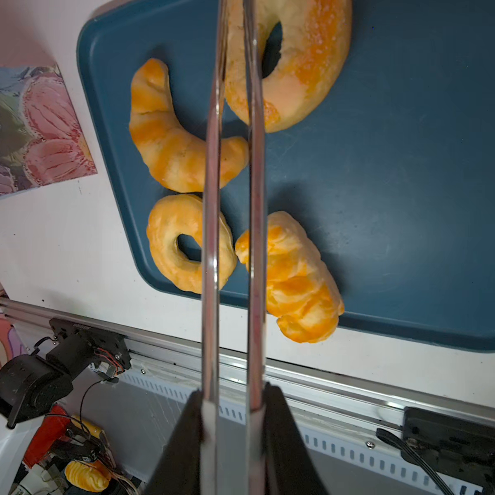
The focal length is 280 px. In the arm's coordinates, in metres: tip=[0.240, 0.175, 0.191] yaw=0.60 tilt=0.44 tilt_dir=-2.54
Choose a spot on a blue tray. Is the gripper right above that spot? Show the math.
Blue tray: at (441, 176)
Where the gripper would land: (322, 220)
Gap right in the picture ≈ 0.075 m
Gap up in the picture ≈ 0.043 m
Picture right, in the arm's axes = (cos(yaw), sin(yaw)) = (cos(0.60), sin(0.60)) = (0.825, 0.565)
Picture up, in the arm's axes = (-sin(yaw), cos(yaw)) = (-0.565, 0.825)
Move = gap right × picture right + gap up × picture up = 0.075 × (0.825, 0.565) + 0.043 × (-0.565, 0.825) = (0.038, 0.078) m
New position = tip + move = (0.240, 0.175) + (0.038, 0.078) = (0.278, 0.253) m
Length of the move = √(0.038² + 0.078²) = 0.087 m
Lined up (within 0.02 m)? 0.087 ≥ 0.02, so no
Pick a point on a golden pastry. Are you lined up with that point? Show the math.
Golden pastry: at (171, 150)
Where the gripper would land: (322, 220)
Gap right in the picture ≈ -0.123 m
Gap up in the picture ≈ 0.051 m
Picture right, in the arm's axes = (cos(yaw), sin(yaw)) = (cos(0.60), sin(0.60)) = (0.825, 0.565)
Picture up, in the arm's axes = (-sin(yaw), cos(yaw)) = (-0.565, 0.825)
Move = gap right × picture right + gap up × picture up = -0.123 × (0.825, 0.565) + 0.051 × (-0.565, 0.825) = (-0.130, -0.027) m
New position = tip + move = (0.240, 0.175) + (-0.130, -0.027) = (0.110, 0.148) m
Length of the move = √((-0.130)² + (-0.027)²) = 0.133 m
Lined up (within 0.02 m)? 0.133 ≥ 0.02, so no
